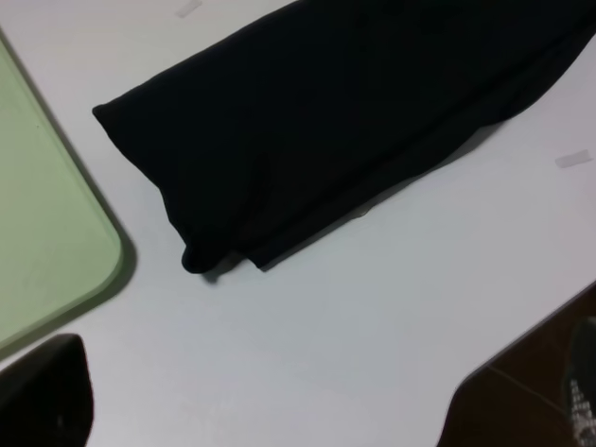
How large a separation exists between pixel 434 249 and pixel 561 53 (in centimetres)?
21.1

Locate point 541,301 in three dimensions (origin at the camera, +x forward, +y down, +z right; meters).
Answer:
(0.383, 0.052, 0.161)

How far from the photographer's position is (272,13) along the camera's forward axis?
50.0cm

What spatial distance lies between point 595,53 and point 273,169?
11.81 inches

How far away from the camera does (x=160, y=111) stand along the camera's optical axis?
459 millimetres

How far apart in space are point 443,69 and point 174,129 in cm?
21.9

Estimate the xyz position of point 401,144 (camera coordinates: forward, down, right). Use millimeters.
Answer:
(443, -61, 80)

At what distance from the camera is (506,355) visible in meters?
0.372

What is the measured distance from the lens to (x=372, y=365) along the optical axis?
366mm

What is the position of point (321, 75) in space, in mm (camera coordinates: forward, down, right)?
(475, -123, 19)

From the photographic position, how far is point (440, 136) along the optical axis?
44.6 cm

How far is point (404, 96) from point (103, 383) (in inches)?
11.92

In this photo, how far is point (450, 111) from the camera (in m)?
0.450

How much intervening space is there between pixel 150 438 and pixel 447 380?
184 millimetres

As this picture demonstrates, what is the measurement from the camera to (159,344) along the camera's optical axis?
0.380 meters

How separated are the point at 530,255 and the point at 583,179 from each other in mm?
82

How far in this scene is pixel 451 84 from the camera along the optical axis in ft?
1.502

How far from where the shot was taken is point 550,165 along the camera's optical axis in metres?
0.440
